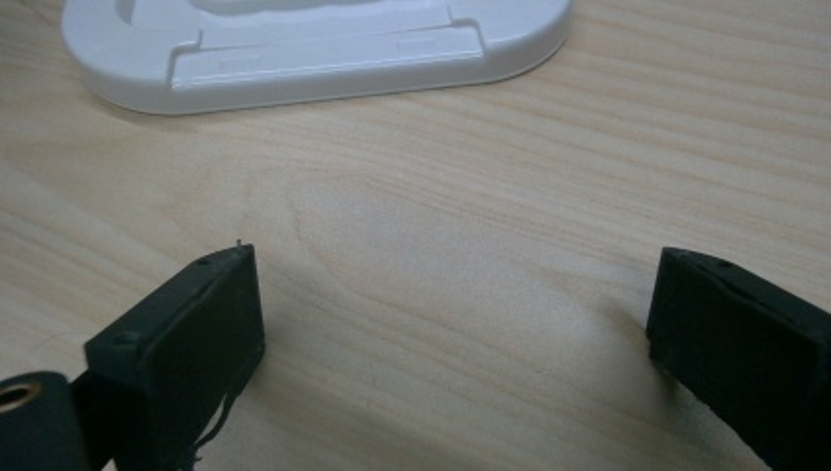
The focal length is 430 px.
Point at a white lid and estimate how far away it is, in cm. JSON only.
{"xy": [177, 55], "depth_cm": 12.8}
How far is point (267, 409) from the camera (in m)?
0.09
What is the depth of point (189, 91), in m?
0.12
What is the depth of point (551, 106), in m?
0.13
